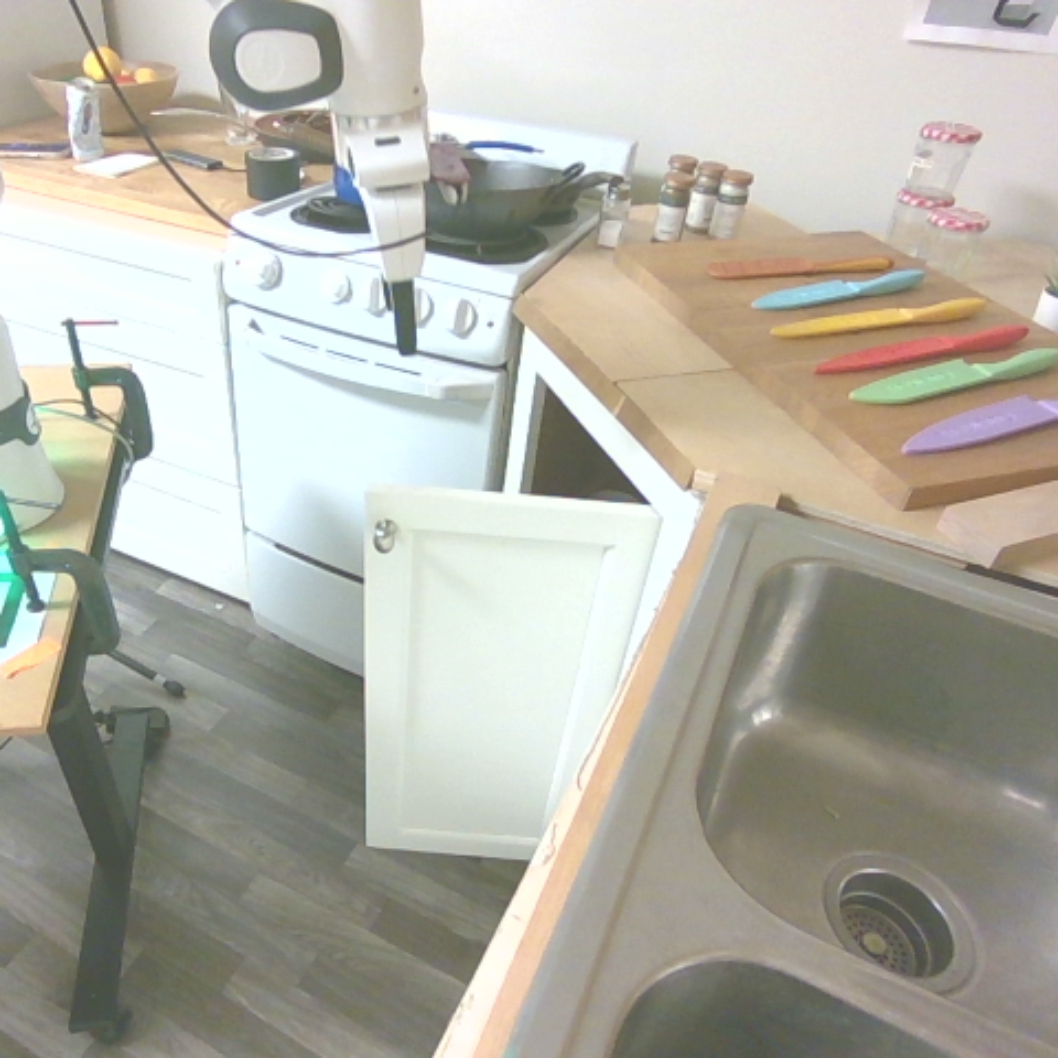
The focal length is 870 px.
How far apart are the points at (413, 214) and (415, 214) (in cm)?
0.2
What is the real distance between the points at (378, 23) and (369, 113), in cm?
7.1
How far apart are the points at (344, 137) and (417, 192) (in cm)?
8.3
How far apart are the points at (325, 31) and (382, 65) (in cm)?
5.4
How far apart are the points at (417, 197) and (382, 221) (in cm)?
3.6
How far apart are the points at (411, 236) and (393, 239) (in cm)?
1.6
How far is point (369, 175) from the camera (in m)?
0.733
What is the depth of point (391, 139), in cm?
74.3
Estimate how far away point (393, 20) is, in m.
0.702
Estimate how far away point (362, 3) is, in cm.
69.1
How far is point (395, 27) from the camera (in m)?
0.706
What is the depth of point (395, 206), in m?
0.745
